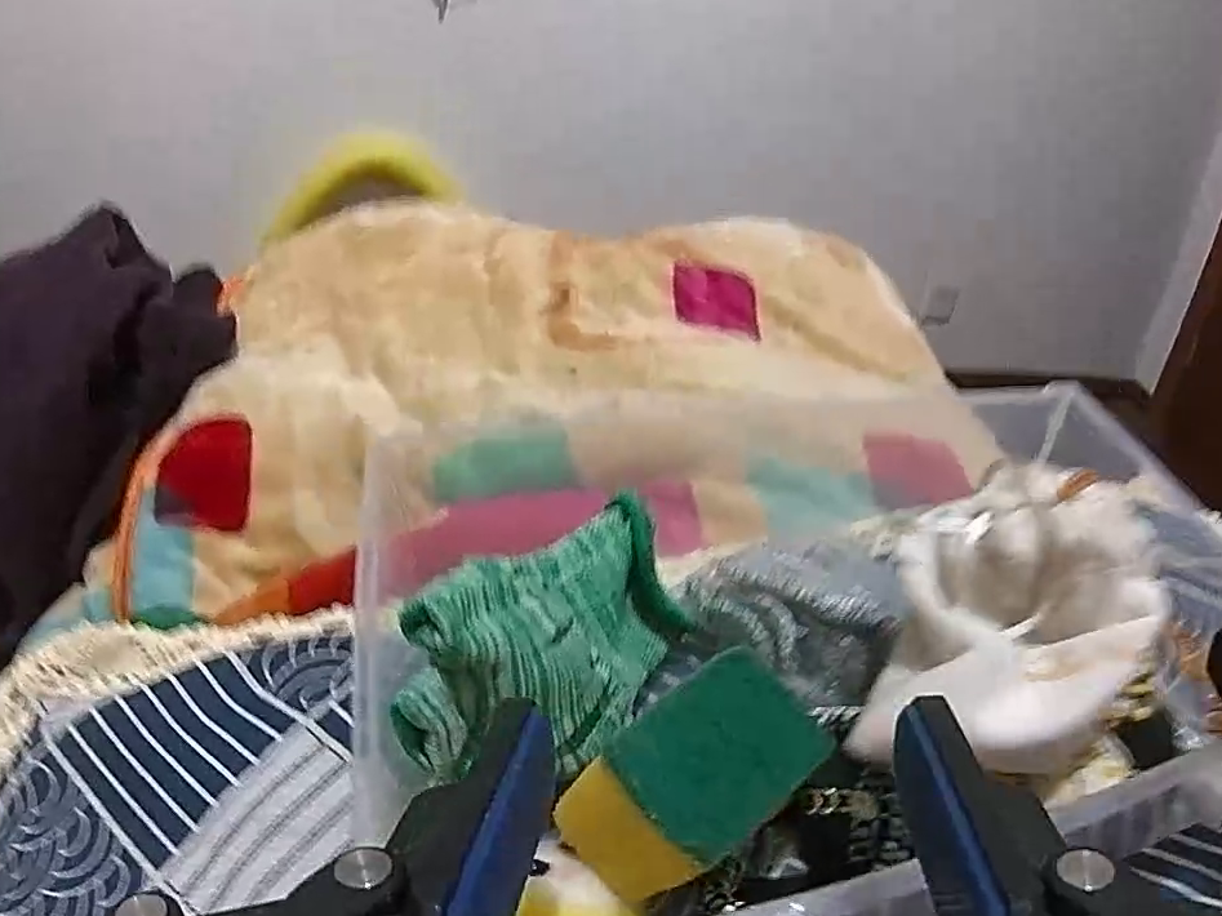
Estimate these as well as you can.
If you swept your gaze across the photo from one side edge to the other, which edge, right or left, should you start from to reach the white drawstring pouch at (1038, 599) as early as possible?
Right

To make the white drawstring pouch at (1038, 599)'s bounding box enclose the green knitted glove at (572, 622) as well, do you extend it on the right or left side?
Left

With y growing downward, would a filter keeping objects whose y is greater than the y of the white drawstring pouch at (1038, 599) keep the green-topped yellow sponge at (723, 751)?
Yes

